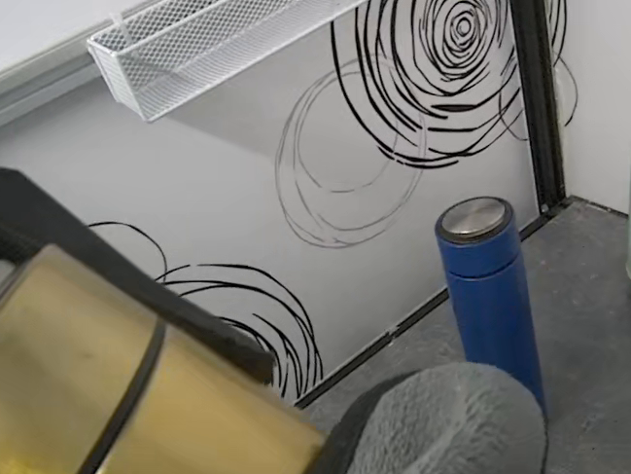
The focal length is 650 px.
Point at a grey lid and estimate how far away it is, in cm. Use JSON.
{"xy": [477, 217], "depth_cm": 49.9}
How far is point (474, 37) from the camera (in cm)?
77.4
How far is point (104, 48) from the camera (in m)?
0.524
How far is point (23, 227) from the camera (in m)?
0.154
